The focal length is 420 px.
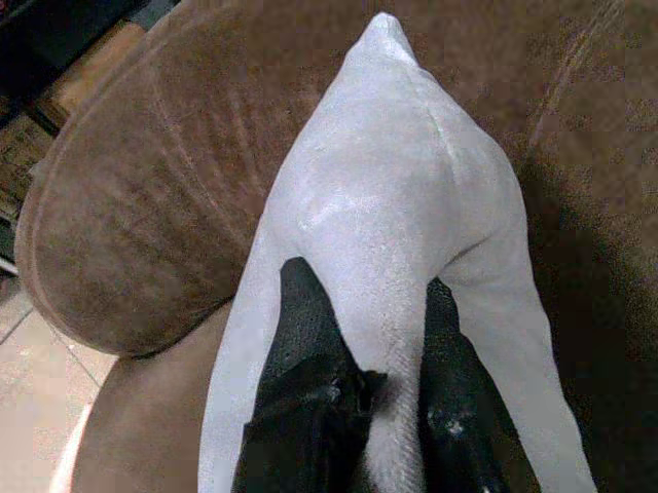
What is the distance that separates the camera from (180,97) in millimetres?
461

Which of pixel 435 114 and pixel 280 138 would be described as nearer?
pixel 435 114

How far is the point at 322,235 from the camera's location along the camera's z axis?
7.4 centimetres

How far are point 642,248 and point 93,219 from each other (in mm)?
546

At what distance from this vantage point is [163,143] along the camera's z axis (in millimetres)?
487

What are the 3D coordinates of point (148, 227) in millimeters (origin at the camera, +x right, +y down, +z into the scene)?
(-229, -19, 531)

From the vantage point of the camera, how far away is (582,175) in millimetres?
236

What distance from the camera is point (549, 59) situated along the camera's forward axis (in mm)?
248

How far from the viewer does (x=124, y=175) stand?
0.51m

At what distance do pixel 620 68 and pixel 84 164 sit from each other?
1.742ft

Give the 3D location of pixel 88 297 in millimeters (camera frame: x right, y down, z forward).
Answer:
(-314, 72, 546)

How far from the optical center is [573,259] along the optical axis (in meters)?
0.24

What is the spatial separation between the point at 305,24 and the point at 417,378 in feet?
1.22

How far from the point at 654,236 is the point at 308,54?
0.957ft

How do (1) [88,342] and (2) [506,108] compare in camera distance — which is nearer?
(2) [506,108]

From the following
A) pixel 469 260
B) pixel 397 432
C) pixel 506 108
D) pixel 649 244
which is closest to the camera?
pixel 397 432

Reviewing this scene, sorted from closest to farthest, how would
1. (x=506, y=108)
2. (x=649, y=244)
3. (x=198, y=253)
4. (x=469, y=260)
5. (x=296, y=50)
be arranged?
1. (x=469, y=260)
2. (x=649, y=244)
3. (x=506, y=108)
4. (x=296, y=50)
5. (x=198, y=253)

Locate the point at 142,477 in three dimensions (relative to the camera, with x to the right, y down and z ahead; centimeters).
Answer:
(-22.8, 28.8, 51.1)

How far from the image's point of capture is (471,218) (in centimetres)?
10.1

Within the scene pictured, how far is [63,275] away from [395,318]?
0.58 metres

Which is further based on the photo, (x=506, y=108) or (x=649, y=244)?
(x=506, y=108)

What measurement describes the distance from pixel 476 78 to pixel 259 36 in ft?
0.72

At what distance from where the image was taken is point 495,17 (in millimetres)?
268
